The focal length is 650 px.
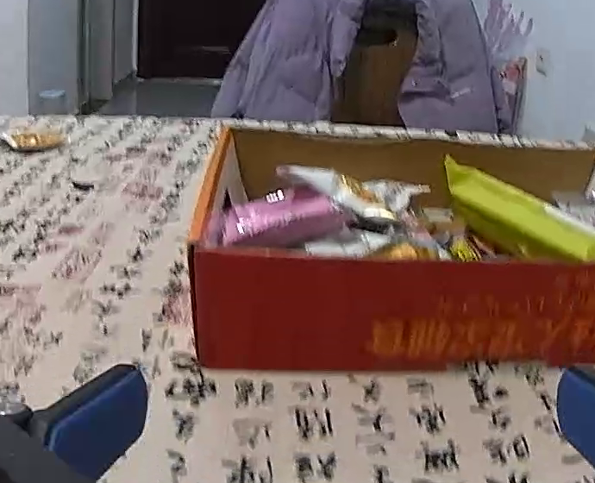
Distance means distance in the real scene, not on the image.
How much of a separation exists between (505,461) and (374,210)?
0.165m

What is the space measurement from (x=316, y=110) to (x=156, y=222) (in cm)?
86.0

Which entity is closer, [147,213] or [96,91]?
[147,213]

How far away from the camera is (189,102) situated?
406.7cm

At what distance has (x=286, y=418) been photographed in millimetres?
296

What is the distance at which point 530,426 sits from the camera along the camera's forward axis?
0.959 ft

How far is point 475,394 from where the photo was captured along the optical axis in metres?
0.316

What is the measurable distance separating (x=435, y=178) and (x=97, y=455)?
0.442 metres

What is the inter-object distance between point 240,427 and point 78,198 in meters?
0.315

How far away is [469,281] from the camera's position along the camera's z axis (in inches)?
12.01

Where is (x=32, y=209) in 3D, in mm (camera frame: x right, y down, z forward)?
(-221, -25, 504)

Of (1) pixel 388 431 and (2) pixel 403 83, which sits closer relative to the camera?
(1) pixel 388 431

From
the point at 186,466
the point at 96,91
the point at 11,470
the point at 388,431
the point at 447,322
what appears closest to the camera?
the point at 11,470

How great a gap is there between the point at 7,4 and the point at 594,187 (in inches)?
105.94

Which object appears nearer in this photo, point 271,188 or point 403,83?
point 271,188

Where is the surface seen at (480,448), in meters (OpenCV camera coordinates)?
(0.082, 0.096, 0.277)

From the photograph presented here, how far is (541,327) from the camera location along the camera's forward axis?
0.321 meters

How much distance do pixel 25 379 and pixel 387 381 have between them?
186 mm

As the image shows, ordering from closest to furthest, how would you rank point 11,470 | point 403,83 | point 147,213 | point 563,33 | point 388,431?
point 11,470, point 388,431, point 147,213, point 403,83, point 563,33

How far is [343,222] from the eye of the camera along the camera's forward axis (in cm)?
36.2

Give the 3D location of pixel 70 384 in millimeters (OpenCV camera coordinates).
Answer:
(-115, 72, 305)

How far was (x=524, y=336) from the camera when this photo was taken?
0.323m

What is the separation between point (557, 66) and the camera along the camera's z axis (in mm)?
1861
